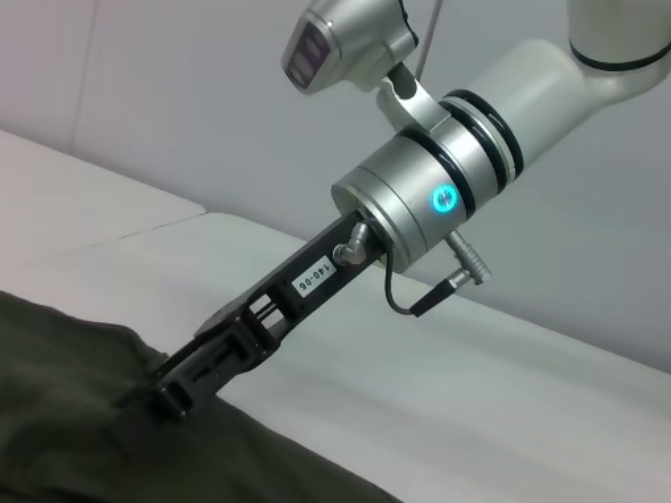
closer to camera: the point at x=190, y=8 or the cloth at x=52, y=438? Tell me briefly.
The cloth at x=52, y=438 is closest.
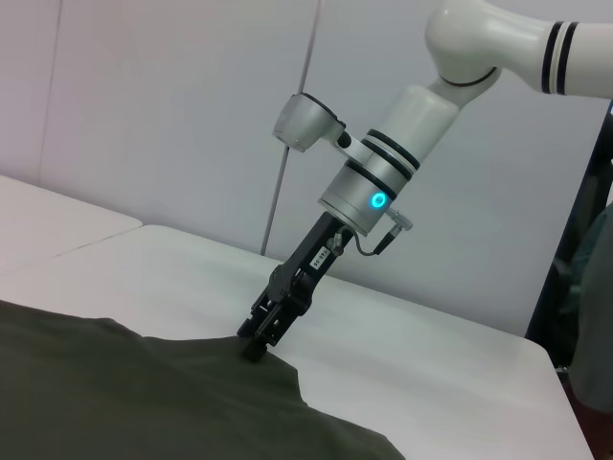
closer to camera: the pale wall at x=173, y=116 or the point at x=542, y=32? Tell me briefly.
The point at x=542, y=32 is closest.
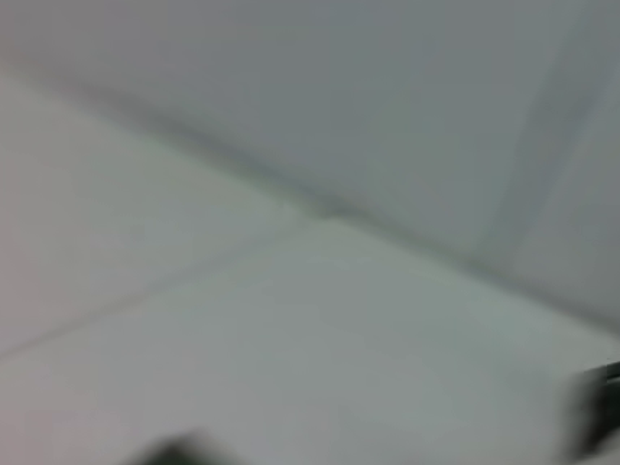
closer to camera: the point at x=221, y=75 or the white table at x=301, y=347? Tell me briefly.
The white table at x=301, y=347 is closest.
